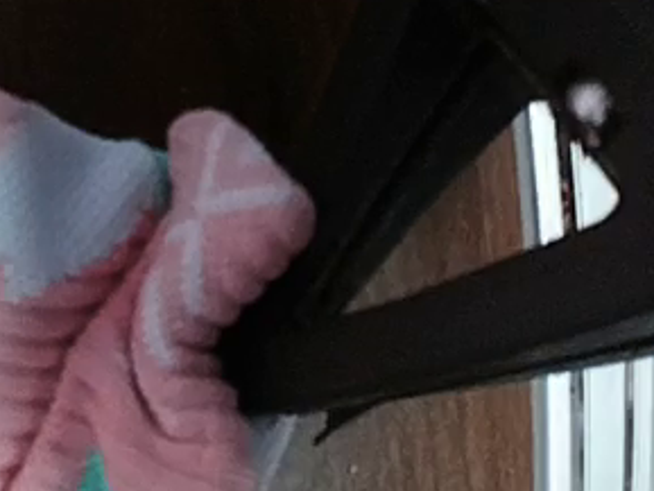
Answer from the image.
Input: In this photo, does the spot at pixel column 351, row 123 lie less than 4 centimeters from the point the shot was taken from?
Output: nope
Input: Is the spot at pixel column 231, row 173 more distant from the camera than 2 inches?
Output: yep
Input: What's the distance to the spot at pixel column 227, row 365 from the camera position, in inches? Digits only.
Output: 4.1
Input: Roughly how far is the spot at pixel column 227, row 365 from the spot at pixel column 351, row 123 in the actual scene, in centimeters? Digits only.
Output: 3.7
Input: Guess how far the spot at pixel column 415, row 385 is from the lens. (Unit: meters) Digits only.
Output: 0.086
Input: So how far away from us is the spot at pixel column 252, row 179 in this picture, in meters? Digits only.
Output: 0.094
